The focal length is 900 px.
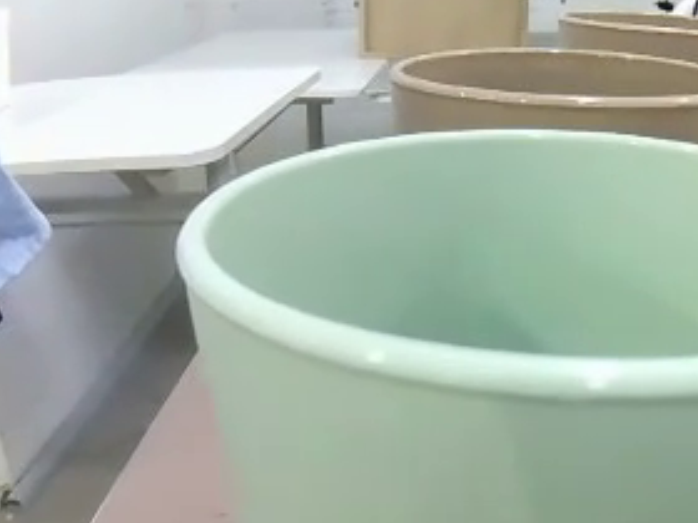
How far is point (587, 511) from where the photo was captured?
6.4 cm

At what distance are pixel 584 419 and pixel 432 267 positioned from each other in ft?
0.220

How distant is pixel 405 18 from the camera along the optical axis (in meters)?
2.075

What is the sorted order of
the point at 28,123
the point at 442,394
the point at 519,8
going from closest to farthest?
the point at 442,394
the point at 28,123
the point at 519,8

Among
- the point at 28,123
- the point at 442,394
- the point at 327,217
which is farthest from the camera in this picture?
the point at 28,123

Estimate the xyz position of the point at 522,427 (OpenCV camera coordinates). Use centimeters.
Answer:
(1.2, 1.2, 6.2)

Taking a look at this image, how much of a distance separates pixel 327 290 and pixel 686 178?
5.1 cm

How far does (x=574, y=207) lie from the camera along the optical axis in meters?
0.126

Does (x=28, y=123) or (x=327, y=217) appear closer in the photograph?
(x=327, y=217)

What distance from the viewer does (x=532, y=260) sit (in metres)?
0.128

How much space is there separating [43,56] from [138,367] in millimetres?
942

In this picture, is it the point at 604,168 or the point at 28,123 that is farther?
the point at 28,123

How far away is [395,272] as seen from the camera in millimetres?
125

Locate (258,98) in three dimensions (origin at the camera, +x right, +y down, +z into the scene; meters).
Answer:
(-0.124, -0.219, 1.196)

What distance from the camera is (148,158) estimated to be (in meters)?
0.914

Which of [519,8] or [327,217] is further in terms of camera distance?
[519,8]

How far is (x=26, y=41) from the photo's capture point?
1.959 m

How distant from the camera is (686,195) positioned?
0.386ft

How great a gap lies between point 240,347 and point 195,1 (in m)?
3.316

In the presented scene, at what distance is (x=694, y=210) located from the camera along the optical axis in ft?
0.384

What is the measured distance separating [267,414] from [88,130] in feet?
3.478

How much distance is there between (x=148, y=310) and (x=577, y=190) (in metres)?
2.720

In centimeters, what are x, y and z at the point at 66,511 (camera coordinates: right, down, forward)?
(-63.1, 53.2, 186.9)
